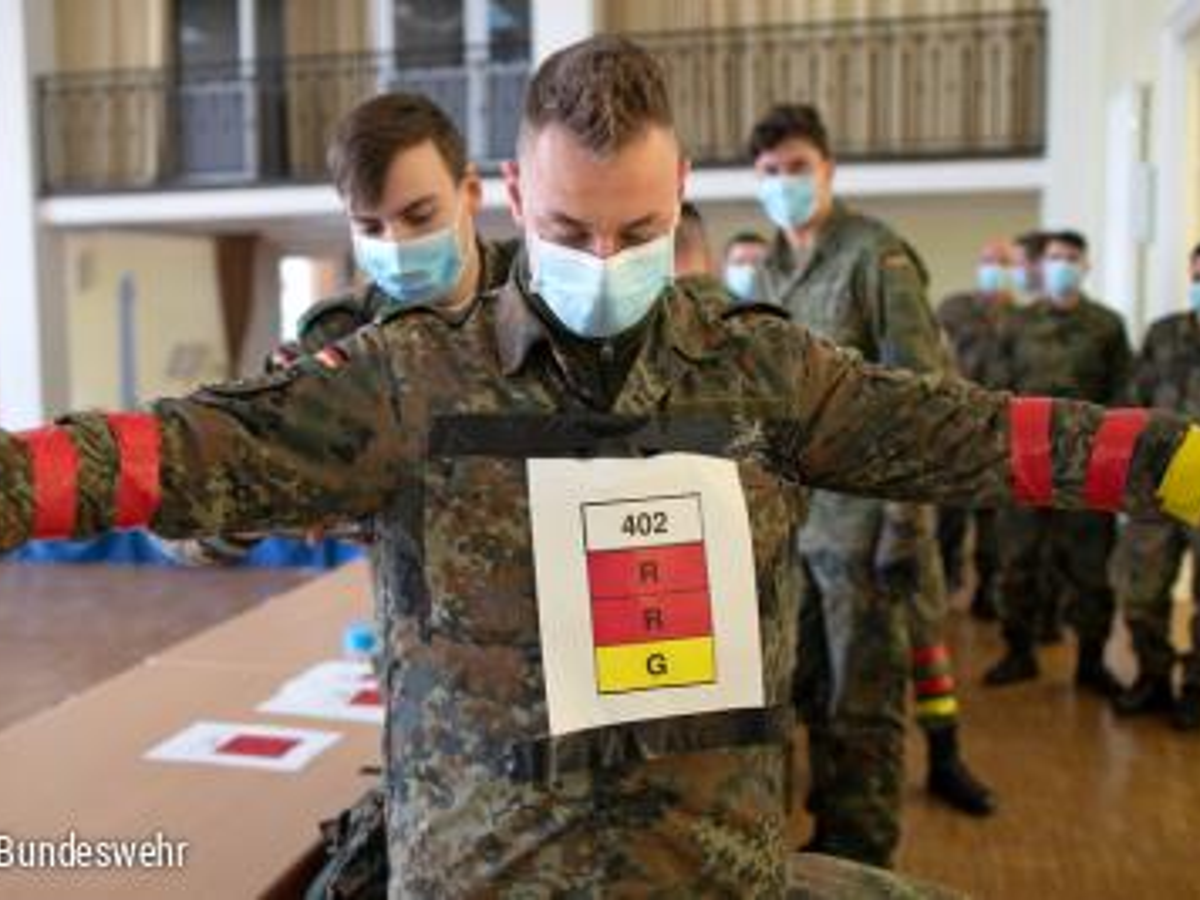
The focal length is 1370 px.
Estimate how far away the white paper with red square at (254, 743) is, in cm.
221.1
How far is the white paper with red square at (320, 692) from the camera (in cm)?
247.2
